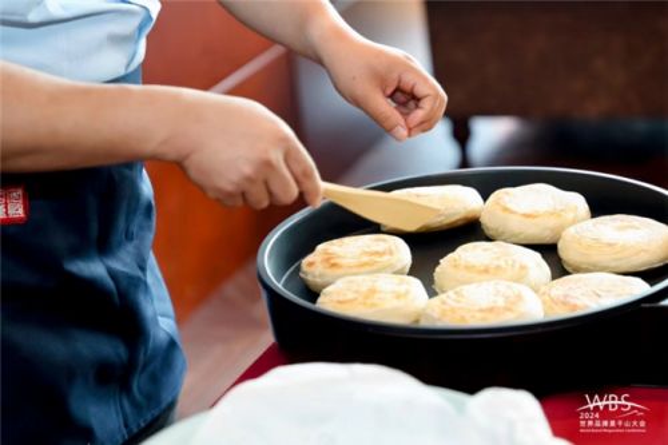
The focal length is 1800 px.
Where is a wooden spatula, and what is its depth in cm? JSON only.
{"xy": [382, 206], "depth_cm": 137.1}
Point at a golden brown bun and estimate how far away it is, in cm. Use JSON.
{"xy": [482, 305], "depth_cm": 126.8}
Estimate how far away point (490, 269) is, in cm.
136.0
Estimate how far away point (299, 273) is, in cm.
142.2
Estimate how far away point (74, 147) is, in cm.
118.4
